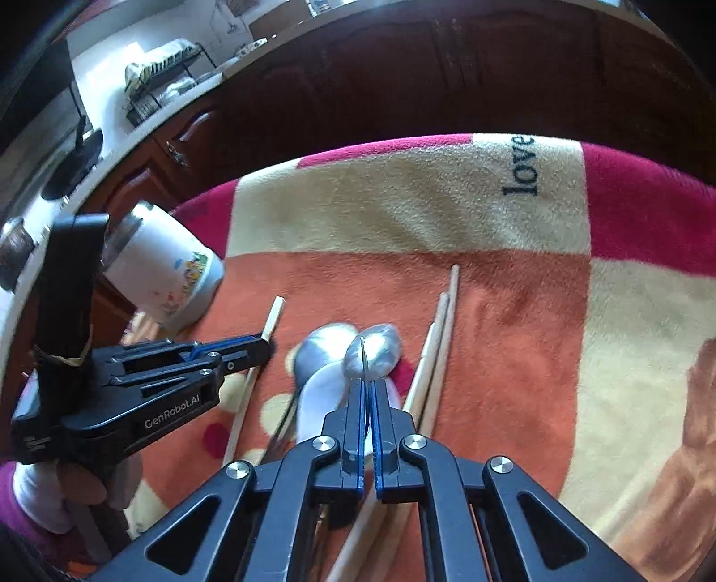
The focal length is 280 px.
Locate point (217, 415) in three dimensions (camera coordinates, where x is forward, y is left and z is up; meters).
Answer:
(0.185, 0.111, -0.075)

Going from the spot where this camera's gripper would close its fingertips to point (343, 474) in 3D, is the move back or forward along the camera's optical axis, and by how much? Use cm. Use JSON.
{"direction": "back", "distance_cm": 5.8}

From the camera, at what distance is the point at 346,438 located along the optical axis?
0.275 feet

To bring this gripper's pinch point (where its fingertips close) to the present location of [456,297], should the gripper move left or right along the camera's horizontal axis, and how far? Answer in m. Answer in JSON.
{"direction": "right", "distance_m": 0.058}

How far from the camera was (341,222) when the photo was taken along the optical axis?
0.695ft

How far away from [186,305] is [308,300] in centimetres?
14.0

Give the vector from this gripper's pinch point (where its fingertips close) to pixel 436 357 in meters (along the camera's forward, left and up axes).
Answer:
(0.019, -0.041, 0.015)

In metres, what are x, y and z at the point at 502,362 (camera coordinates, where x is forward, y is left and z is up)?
(0.134, -0.077, -0.024)

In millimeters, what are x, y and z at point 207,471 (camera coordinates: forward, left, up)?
(163, 115, -116)

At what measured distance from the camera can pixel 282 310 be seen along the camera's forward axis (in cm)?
21.3

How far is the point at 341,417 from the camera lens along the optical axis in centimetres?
9.6

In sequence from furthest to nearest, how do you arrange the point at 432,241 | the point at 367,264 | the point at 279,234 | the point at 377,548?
the point at 279,234
the point at 367,264
the point at 432,241
the point at 377,548

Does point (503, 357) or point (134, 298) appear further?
point (134, 298)

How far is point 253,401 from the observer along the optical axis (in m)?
0.180

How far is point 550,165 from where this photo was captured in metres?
0.131

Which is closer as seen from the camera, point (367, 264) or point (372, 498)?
point (372, 498)

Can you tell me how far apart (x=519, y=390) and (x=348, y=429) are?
93 mm

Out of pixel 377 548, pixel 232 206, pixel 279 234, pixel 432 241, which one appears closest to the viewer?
pixel 377 548

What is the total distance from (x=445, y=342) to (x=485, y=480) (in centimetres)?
9.3

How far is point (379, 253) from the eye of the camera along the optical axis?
0.647 feet

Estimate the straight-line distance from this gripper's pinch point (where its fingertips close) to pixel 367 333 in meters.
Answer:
0.046

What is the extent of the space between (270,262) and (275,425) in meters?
0.147

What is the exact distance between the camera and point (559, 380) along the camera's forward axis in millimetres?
116

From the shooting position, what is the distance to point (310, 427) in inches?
5.54

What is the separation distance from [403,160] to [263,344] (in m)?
0.170

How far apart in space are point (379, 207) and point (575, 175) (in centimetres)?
14.8
